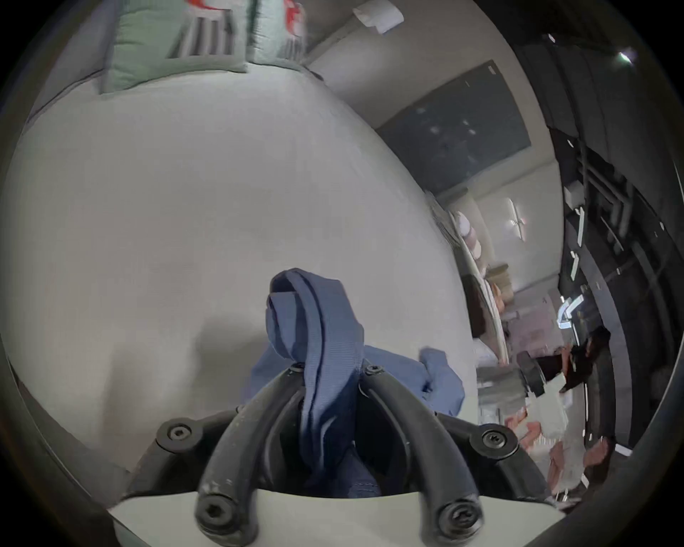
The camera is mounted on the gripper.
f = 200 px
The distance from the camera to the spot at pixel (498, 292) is 408.3 cm.
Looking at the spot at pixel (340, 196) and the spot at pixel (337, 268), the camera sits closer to the spot at pixel (337, 268).
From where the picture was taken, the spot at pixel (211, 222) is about 18.5 cm away.
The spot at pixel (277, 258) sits 23.5 cm from the camera.
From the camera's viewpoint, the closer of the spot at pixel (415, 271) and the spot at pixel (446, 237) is the spot at pixel (415, 271).
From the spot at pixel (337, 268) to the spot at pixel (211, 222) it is 18.8 cm.
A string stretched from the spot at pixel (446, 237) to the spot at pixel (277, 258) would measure 124.4 cm.
